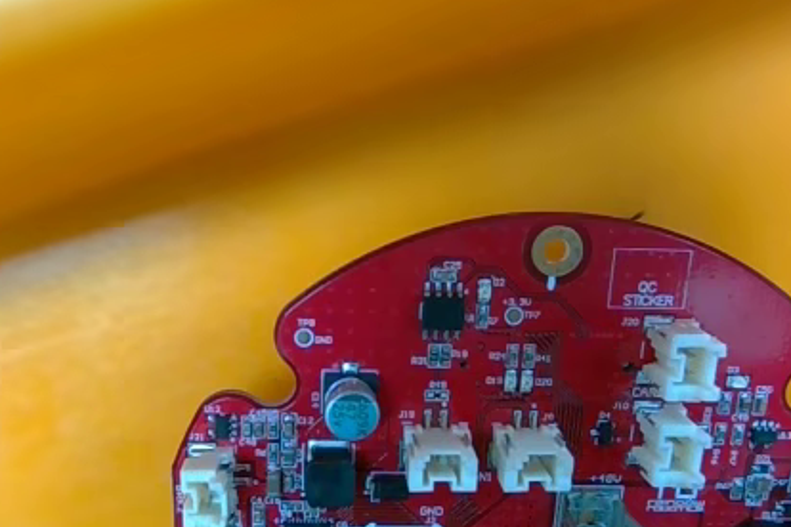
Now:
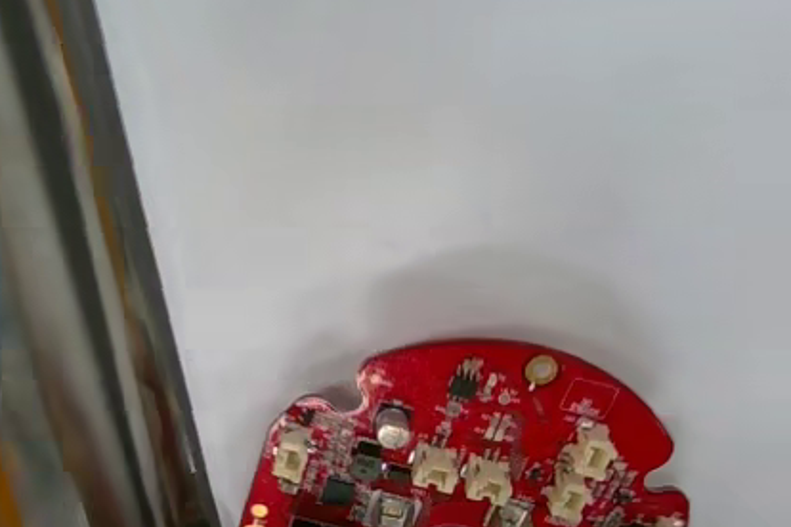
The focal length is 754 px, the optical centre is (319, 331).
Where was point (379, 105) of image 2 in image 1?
out of view
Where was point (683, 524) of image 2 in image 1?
out of view
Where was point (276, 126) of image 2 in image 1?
out of view
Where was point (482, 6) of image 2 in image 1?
out of view
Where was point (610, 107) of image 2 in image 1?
out of view
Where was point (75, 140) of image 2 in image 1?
out of view
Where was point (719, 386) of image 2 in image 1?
out of view
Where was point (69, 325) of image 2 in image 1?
out of view
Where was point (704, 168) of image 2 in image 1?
out of view
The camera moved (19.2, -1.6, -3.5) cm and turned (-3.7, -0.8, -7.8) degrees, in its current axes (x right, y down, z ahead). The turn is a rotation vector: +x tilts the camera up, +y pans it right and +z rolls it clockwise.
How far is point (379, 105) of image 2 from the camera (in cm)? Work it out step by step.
Match in image 1: out of view, so can't triangulate
Depth: about 14.3 cm
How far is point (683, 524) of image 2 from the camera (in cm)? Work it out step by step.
Match in image 1: out of view, so can't triangulate
Depth: about 15.7 cm
